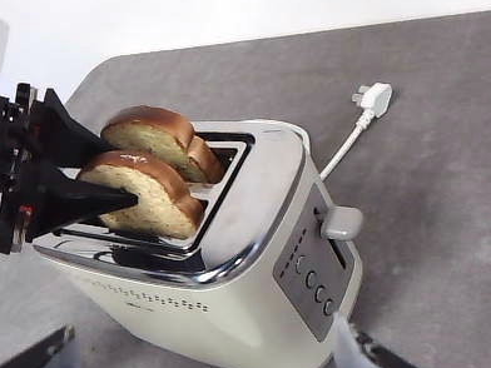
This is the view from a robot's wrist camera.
Which way must the cream toaster move to reach the bread, left or right?
left
quick one: in the image, would the cream toaster go down or up to get to the bread?
up
